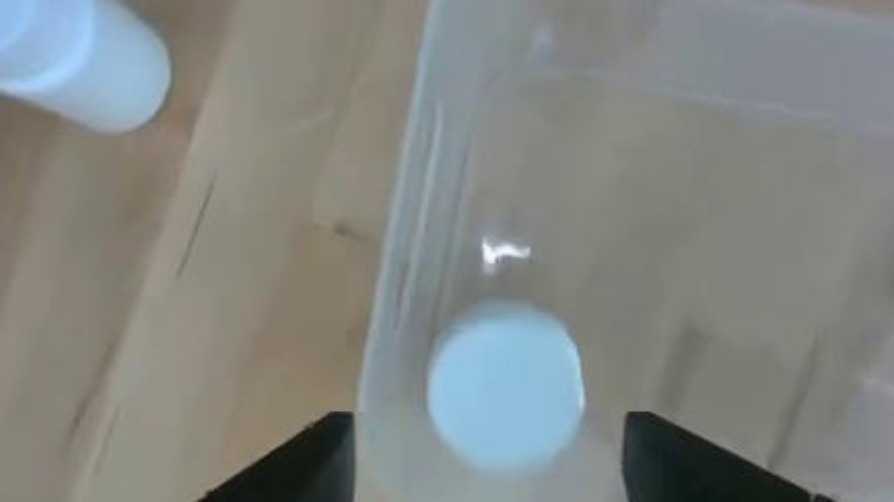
In the photo, does the white bottle at <25, 25> appear to the left of the hand?
A. No B. Yes
B.
distance from fingertips to the round cap at <507, 398>?
A. 24 mm B. 44 mm
B.
Please tell me the depth of the white bottle at <25, 25> as seen from the camera.
A. 98 mm B. 59 mm C. 161 mm
C.
